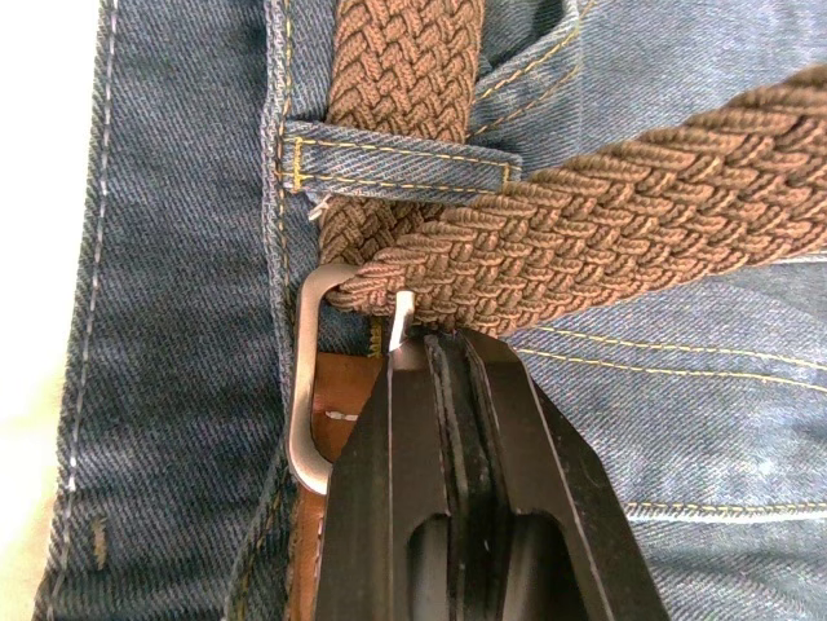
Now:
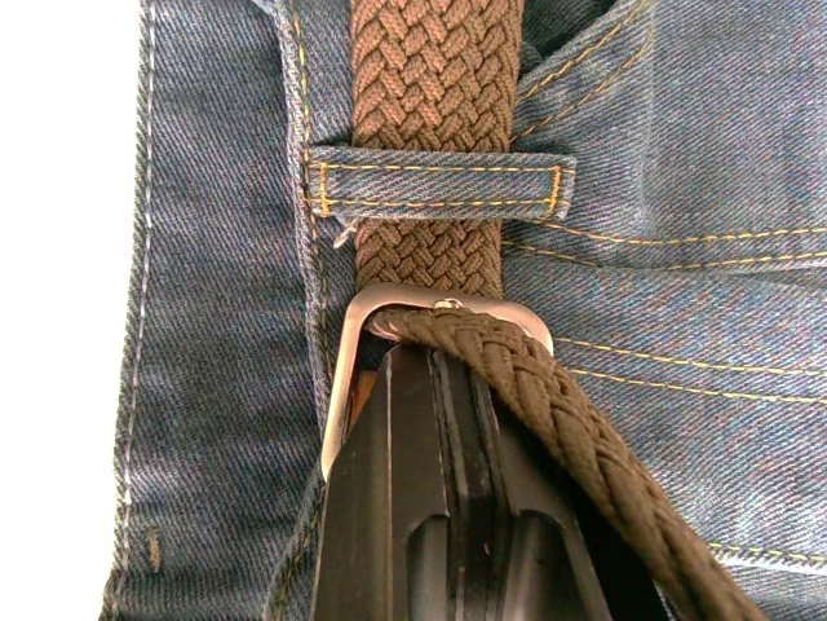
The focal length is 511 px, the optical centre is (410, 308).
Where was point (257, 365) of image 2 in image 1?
[221, 340]
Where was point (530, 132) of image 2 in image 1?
[483, 131]
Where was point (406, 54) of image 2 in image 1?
[386, 40]
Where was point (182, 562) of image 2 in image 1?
[133, 554]
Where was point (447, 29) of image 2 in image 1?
[423, 23]
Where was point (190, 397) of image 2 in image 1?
[147, 373]
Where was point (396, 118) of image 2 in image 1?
[371, 99]
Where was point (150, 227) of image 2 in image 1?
[105, 194]
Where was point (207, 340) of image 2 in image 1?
[166, 314]
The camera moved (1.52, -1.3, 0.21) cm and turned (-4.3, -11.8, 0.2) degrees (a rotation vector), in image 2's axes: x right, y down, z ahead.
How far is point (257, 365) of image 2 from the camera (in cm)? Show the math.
Match in image 1: (221, 340)
Lens distortion: small
Corrected for the turn = (221, 340) rotated by (4.3, 11.8, -0.2) degrees = (334, 301)
Shift in x = 334 − 257 = 77 px
Pixels from centre = 334 − 410 = -76 px
Depth = (focal length × move right − pixels from centre × move ahead) ÷ shift = (511 × 1.52 − (-76) × 0.21) ÷ 77 = (776.72 − (-15.96)) ÷ 77 = 792.68 ÷ 77 = 10.3 cm
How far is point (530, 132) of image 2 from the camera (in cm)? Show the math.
Match in image 1: (483, 131)
Lens distortion: small
Corrected for the turn = (483, 131) rotated by (4.3, 11.8, -0.2) degrees = (599, 75)
Shift in x = 599 − 530 = 69 px
Pixels from centre = 599 − 410 = 189 px
Depth = (focal length × move right − pixels from centre × move ahead) ÷ shift = (511 × 1.52 − 189 × 0.21) ÷ 69 = (776.72 − 39.69) ÷ 69 = 737.03 ÷ 69 = 10.7 cm
